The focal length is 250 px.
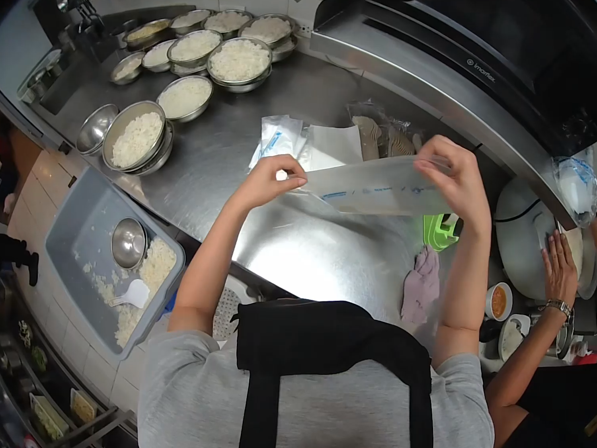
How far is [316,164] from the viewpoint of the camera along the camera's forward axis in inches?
22.38

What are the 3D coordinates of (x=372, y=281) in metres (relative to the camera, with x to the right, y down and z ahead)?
(0.162, 0.127, 0.512)

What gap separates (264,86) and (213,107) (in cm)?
21.2

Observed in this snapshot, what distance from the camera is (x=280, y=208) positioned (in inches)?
21.85

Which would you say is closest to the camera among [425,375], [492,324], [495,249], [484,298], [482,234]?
[425,375]

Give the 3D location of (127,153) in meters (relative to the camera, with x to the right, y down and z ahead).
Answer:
(-0.384, -0.161, 0.435)

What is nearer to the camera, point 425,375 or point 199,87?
point 425,375

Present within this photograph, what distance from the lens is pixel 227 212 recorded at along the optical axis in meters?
0.356

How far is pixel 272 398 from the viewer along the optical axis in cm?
17.0

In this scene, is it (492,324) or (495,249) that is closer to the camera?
(492,324)

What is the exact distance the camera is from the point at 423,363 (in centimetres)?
22.7

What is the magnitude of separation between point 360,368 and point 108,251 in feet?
3.136

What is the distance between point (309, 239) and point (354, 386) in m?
0.364

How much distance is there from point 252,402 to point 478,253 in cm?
30.4

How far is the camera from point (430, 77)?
25.8 centimetres

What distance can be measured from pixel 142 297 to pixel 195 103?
0.570 metres

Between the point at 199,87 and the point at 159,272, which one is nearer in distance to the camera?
the point at 199,87

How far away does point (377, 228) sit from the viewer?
555 mm

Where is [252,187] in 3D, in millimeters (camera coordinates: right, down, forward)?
(-68, -54, 357)

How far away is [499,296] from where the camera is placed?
0.475m

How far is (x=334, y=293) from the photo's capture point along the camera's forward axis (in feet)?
1.646

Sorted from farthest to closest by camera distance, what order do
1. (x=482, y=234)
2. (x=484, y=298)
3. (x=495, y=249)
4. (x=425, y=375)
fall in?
(x=495, y=249) > (x=484, y=298) > (x=482, y=234) > (x=425, y=375)

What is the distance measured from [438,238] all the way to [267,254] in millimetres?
397
